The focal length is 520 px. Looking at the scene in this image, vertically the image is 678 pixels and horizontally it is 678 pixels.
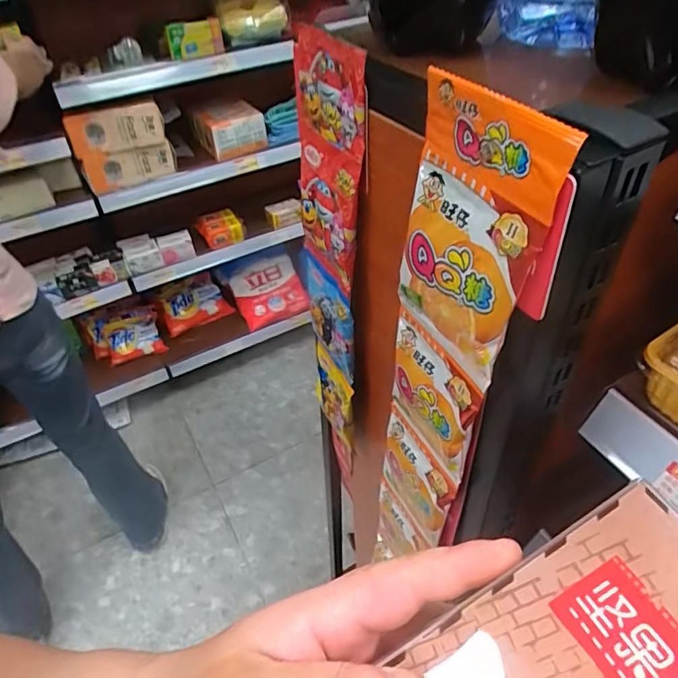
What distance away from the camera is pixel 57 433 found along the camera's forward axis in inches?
46.64

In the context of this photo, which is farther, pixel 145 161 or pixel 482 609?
pixel 145 161

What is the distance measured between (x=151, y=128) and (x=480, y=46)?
4.209ft

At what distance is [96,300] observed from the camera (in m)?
1.608

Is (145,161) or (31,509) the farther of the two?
(31,509)

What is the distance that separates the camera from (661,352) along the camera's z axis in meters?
0.316

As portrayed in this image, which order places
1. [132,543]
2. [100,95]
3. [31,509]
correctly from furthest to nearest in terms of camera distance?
[31,509] → [132,543] → [100,95]

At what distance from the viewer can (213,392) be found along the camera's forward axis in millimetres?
2029

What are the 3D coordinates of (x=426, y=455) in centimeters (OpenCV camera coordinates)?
(7.1, 9.5, 42.0)

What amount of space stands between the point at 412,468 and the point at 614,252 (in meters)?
0.247

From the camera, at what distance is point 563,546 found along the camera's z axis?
195 millimetres

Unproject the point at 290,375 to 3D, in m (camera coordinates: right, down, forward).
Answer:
(-0.187, 0.140, 2.014)

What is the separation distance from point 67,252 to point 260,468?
0.925 meters

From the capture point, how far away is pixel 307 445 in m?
1.764

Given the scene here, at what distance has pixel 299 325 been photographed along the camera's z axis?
200.4 centimetres

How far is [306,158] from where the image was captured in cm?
40.2

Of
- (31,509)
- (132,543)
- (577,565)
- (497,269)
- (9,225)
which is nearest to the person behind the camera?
(577,565)

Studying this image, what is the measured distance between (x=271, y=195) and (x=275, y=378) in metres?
0.711

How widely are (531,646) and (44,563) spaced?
1758 mm

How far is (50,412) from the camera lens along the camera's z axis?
1.163m

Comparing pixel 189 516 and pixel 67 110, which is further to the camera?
pixel 189 516

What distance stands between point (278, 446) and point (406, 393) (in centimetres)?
145.4

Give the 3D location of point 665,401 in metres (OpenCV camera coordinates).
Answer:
(0.204, 0.039, 0.324)
